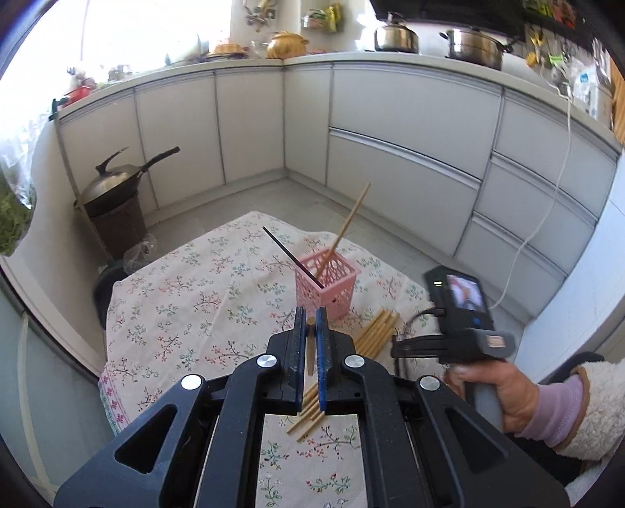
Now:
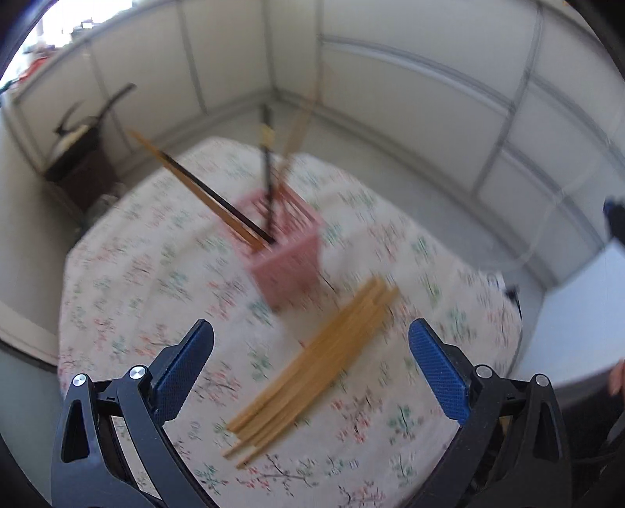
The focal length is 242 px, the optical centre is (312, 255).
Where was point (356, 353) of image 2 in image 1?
[377, 353]
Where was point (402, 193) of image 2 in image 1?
[395, 262]
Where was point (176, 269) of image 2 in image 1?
[242, 303]
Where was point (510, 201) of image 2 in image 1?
[483, 258]
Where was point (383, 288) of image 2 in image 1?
[389, 316]
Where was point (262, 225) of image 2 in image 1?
[315, 275]
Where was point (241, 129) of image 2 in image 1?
[258, 203]
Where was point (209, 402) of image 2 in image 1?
hidden
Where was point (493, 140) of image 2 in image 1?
[466, 211]
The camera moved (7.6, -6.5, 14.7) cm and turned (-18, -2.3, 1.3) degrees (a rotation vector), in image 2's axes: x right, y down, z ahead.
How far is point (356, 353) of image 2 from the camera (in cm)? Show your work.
In image 1: (377, 353)
Lens distortion: too large to triangulate
Estimated depth ≈ 23.7 cm
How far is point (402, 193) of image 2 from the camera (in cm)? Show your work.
In image 1: (395, 262)
Lens distortion: too large to triangulate
Estimated depth ≈ 73.4 cm
